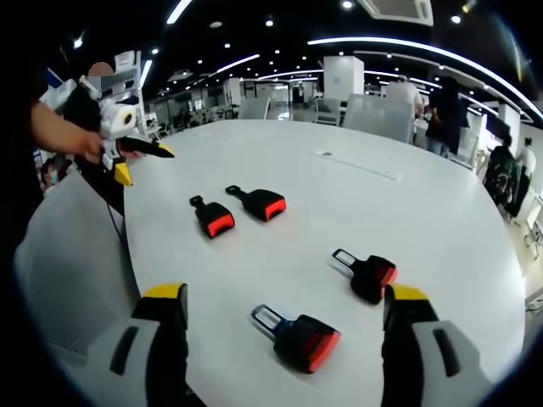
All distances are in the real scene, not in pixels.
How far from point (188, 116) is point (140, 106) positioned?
514.1cm

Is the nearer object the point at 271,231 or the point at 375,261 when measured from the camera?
the point at 375,261

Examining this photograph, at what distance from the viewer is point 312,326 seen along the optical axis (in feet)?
0.438

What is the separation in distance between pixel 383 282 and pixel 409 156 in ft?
2.354

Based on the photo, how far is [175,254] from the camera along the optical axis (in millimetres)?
246

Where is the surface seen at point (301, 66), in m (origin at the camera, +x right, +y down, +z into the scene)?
(0.935, -5.513, 5.339)

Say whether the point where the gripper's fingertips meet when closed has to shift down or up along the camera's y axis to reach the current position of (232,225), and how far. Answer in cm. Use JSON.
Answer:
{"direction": "up", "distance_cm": 3.4}

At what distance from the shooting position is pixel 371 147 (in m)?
0.674

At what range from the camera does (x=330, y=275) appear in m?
0.211

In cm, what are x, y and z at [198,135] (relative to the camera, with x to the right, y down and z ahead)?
(-56.4, -52.3, 112.5)

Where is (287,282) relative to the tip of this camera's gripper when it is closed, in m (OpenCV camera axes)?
(0.008, 0.030, 0.081)

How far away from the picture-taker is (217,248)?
10.18 inches

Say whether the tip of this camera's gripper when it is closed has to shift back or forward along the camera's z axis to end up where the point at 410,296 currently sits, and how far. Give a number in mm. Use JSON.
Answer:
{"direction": "back", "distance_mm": 65}

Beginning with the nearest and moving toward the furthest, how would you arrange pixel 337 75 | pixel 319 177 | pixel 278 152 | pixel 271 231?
pixel 271 231 < pixel 319 177 < pixel 278 152 < pixel 337 75

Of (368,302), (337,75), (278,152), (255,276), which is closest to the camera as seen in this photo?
(368,302)

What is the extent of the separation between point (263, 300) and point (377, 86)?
7.584 m

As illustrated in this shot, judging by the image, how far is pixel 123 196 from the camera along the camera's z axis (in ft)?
1.470

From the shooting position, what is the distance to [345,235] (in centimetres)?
26.8

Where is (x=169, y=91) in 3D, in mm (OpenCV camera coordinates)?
(-4193, -4532, 4891)

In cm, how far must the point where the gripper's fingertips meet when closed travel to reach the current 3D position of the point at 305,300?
7.9

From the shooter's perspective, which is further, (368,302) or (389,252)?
(389,252)

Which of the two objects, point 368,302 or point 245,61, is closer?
point 368,302

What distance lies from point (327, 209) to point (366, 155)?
397 millimetres

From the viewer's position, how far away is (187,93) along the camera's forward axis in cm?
537.4

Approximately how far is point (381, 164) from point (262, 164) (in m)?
0.388

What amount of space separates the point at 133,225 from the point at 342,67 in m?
5.811

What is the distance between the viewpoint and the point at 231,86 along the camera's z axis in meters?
5.625
